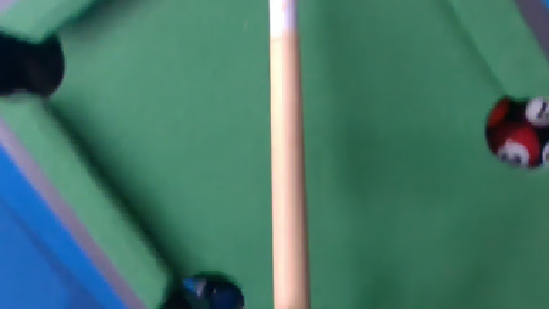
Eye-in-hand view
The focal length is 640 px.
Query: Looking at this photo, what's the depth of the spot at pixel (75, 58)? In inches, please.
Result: Depth: 11.8 in.
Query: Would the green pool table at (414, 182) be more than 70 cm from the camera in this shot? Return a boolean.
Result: false
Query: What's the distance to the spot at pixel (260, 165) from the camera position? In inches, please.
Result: Estimated at 11.7 in.
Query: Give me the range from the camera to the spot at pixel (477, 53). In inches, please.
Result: 10.1 in, roughly.
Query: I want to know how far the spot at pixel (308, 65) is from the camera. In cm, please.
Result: About 27.6 cm from the camera.
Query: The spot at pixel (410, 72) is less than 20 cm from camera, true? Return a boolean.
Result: false
